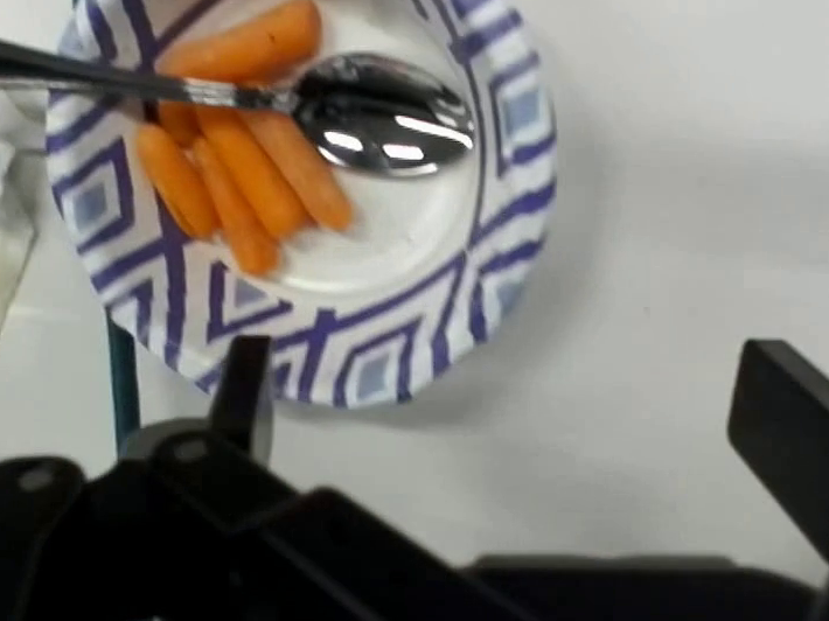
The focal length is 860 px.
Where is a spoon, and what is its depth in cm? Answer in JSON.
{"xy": [382, 117], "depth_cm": 25.6}
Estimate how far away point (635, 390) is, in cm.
26.9
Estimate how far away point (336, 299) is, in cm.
27.6
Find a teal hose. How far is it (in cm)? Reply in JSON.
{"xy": [132, 391], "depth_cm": 27.8}
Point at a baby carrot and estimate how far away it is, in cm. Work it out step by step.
Pixel: (174, 178)
Edges: (143, 125), (209, 235)
Size in the image = √((209 - 143)² + (235 - 125)²) = 128 px
True size ≈ 3.9 cm
Distance = focal length · true size / size in the image = 860 · 3.9 / 128 = 26.2 cm
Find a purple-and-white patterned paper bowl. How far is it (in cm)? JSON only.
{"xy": [392, 294], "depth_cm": 26.9}
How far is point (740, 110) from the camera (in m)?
0.236
